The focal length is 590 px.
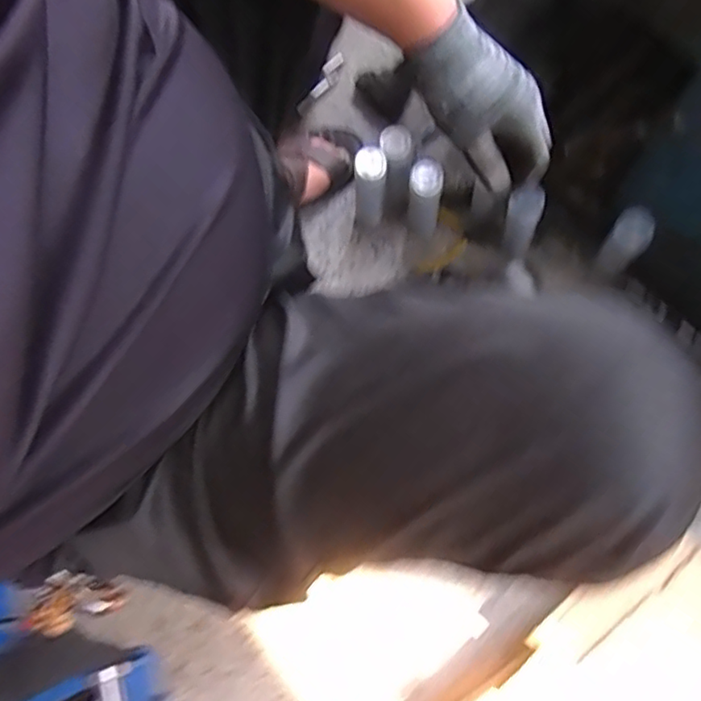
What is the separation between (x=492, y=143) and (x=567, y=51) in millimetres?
373

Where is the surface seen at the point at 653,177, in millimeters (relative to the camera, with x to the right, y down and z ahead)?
(362, -206, 711)

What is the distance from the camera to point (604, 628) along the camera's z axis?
0.642 metres

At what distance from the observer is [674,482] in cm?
25.3

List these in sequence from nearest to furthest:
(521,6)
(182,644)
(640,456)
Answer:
(640,456) → (182,644) → (521,6)

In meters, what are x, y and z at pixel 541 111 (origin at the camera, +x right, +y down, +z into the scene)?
(0.159, -0.198, 0.494)

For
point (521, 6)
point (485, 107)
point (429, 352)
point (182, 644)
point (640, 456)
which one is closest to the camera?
point (640, 456)

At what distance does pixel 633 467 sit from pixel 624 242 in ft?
1.989

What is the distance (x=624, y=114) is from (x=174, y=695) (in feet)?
2.836

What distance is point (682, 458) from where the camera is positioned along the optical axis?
0.251 m

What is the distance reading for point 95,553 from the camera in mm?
398

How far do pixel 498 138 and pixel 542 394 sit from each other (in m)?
0.300

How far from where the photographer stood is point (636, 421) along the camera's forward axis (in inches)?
10.15

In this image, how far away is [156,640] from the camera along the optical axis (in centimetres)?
71.2

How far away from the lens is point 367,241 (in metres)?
0.875

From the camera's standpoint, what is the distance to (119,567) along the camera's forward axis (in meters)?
0.409

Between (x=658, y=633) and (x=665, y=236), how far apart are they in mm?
459

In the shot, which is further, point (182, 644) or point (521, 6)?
point (521, 6)

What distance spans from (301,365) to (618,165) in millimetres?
603

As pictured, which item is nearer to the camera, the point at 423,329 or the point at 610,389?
the point at 610,389

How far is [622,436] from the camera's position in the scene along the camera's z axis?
258 millimetres

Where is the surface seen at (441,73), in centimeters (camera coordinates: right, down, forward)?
(7.1, -21.5, 46.4)
